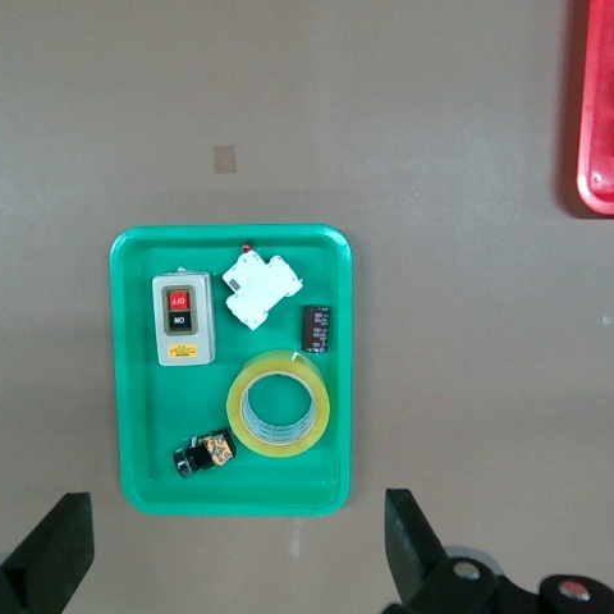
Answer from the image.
Measured along the approach axis, the fingertips are short of the tape at pixel (270, 440) by 372 mm.
The lateral shift required before the jaws line up with the tape at pixel (270, 440) is 7 mm right.
Ignoring sideways offset, the green tray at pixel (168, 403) is ahead of the fingertips along the gripper's axis by 420 mm.
